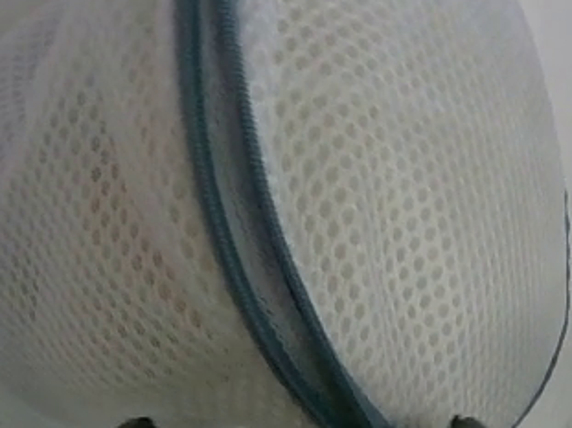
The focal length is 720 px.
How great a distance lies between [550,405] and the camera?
59.7 centimetres

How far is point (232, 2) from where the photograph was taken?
12.0 centimetres

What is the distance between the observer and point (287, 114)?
0.123 metres

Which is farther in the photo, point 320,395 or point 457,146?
point 457,146

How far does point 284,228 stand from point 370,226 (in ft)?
0.059

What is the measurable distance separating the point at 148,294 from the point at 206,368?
0.058 feet

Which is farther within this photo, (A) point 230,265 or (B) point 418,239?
(B) point 418,239

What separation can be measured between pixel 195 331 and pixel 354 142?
44mm

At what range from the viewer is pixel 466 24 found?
15.7 centimetres

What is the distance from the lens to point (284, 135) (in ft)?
0.402

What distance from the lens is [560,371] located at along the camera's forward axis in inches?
23.79

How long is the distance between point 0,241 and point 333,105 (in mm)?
84

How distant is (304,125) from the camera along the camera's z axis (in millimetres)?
124

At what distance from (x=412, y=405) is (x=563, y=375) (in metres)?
0.534

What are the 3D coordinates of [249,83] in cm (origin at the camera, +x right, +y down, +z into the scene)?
(-0.6, -2.1, 12.0)

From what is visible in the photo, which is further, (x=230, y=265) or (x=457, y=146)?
(x=457, y=146)

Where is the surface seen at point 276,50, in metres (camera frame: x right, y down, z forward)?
(-0.001, -0.027, 0.123)

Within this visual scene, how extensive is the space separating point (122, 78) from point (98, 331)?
51 millimetres

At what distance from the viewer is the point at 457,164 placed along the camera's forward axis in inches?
5.84

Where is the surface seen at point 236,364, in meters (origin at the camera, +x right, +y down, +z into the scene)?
(-0.009, 0.028, 0.130)

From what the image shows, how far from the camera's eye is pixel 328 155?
126 mm
